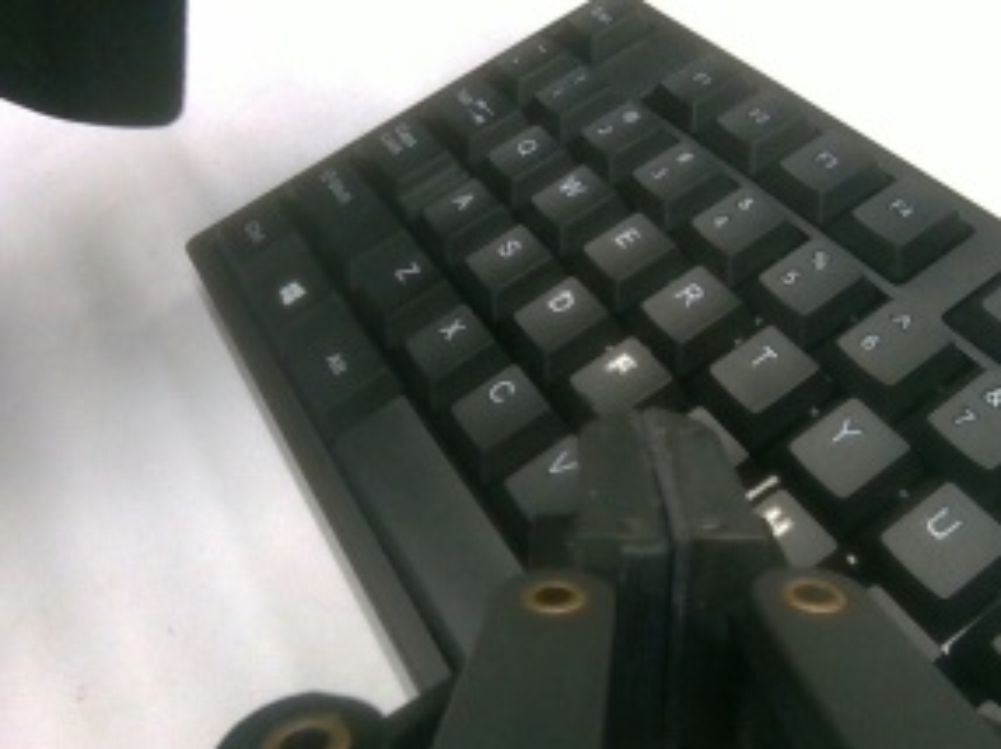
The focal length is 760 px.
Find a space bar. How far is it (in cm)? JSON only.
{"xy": [453, 558], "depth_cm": 11.8}
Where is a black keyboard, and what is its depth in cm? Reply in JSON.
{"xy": [614, 236], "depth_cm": 14.1}
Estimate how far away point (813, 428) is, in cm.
11.4
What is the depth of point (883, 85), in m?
0.18
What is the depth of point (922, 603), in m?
0.10
